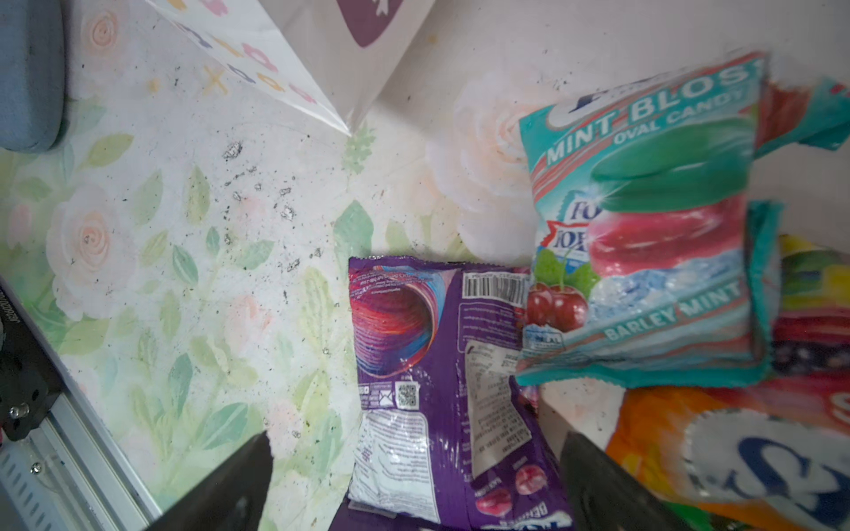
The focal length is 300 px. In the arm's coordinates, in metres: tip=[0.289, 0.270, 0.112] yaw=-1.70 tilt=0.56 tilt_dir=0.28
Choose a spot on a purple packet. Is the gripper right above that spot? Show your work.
Purple packet: at (456, 472)
Spot straight below the gripper: (437, 402)
Offset right in the picture ≈ 0.009 m
Offset up in the picture ≈ -0.028 m
Picture right, in the arm's axes = (cos(yaw), sin(yaw)) = (cos(-1.70), sin(-1.70)) = (-0.129, -0.992)
Picture up, in the arm's axes = (-sin(yaw), cos(yaw)) = (0.992, -0.129)
Move = offset right × picture right + offset up × picture up = 0.009 × (-0.129, -0.992) + (-0.028) × (0.992, -0.129) = (-0.029, -0.005) m
Target = tip + move = (0.289, 0.270) + (-0.029, -0.005) = (0.260, 0.265) m
Distance to move = √((-0.029)² + (-0.005)²) = 0.029 m
Lined up (within 0.02 m)? 0.029 ≥ 0.02, so no
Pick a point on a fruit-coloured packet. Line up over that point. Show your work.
Fruit-coloured packet: at (745, 452)
Spot straight below the gripper: (437, 402)
Offset right in the picture ≈ 0.102 m
Offset up in the picture ≈ -0.001 m
Picture right, in the arm's axes = (cos(yaw), sin(yaw)) = (cos(-1.70), sin(-1.70)) = (-0.129, -0.992)
Picture up, in the arm's axes = (-sin(yaw), cos(yaw)) = (0.992, -0.129)
Move = offset right × picture right + offset up × picture up = 0.102 × (-0.129, -0.992) + (-0.001) × (0.992, -0.129) = (-0.014, -0.101) m
Target = tip + move = (0.289, 0.270) + (-0.014, -0.101) = (0.275, 0.169) m
Distance to move = √((-0.014)² + (-0.101)²) = 0.102 m
Lined up to begin with (within 0.02 m)? 0.102 ≥ 0.02, so no
